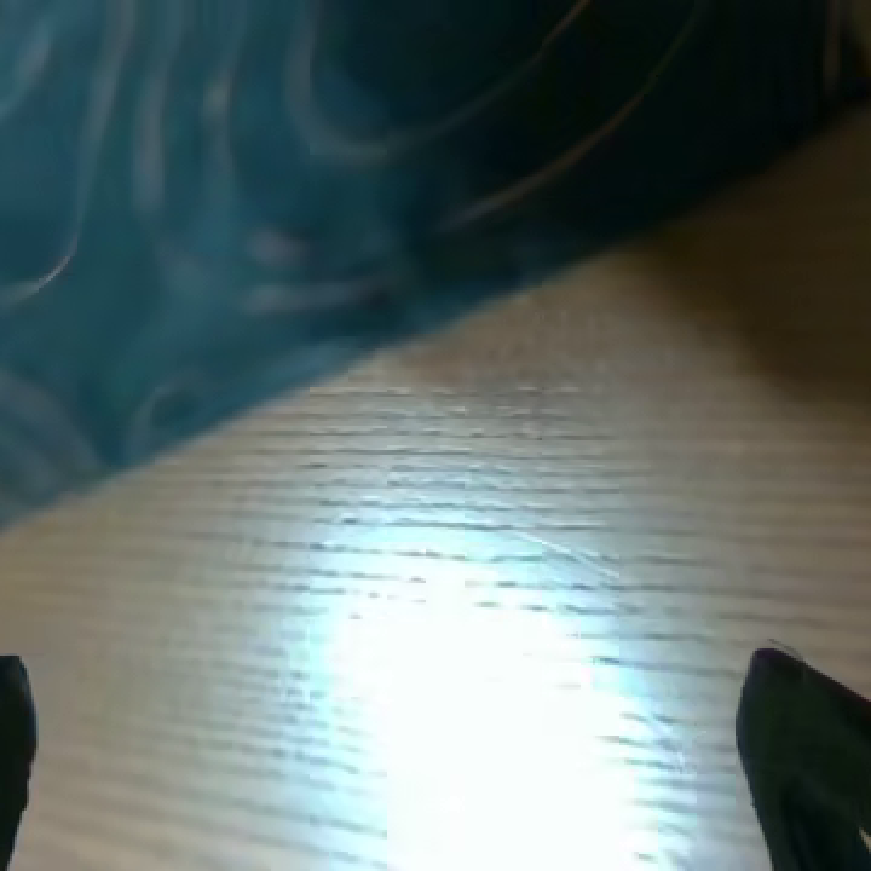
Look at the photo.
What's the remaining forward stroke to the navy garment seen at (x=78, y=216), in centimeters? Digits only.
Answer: 10.0
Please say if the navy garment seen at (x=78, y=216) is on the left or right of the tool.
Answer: left
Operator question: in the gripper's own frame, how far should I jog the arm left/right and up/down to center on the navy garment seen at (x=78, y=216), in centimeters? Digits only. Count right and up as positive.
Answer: [-6.5, 4.3]
